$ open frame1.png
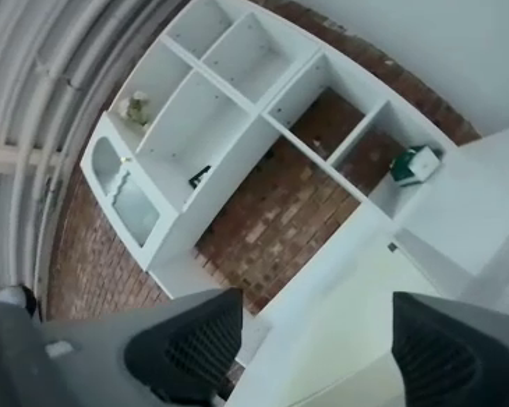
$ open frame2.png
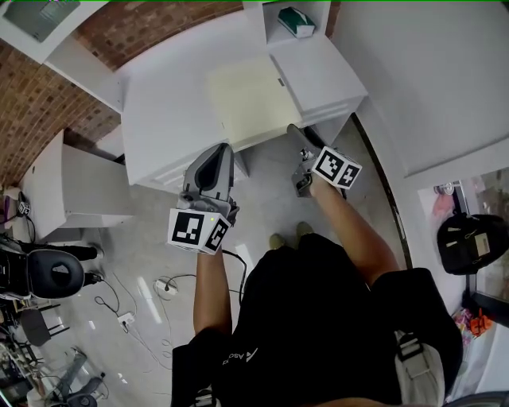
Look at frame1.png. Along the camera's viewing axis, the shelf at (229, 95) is 647mm out.
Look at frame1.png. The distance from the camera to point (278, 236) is 936mm.
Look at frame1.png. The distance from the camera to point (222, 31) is 914mm.
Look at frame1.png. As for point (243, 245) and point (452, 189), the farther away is point (243, 245).
